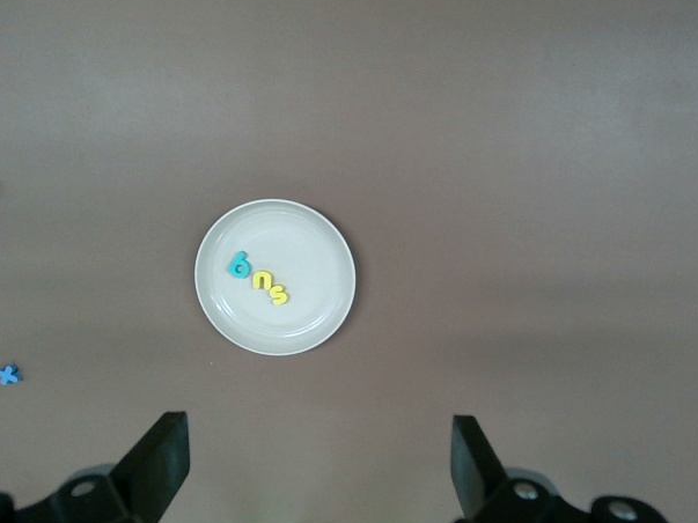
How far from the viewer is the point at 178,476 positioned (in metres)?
0.142

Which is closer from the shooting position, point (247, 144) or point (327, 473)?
point (247, 144)

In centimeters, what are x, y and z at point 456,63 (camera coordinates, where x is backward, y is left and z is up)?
(-52.4, -12.7, 23.4)

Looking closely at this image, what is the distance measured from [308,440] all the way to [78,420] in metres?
0.325

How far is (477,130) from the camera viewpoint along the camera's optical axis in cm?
53.8

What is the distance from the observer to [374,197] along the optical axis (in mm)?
556

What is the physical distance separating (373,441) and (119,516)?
56.7 centimetres

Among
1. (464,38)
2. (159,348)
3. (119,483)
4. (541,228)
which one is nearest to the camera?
(119,483)

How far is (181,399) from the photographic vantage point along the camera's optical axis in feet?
2.024

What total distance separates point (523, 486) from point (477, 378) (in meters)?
0.523

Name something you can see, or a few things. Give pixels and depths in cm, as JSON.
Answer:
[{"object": "beige plate", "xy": [294, 231], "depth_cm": 56.1}]

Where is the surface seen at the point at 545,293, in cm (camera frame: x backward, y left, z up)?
(-57.5, -25.5, -4.1)

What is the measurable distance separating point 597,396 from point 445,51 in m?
0.492

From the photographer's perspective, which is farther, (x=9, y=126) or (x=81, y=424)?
(x=81, y=424)

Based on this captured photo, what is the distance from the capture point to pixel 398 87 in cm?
53.1

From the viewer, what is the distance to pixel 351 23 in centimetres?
51.9

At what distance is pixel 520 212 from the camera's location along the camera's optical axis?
0.556 m

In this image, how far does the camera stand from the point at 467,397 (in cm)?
60.6
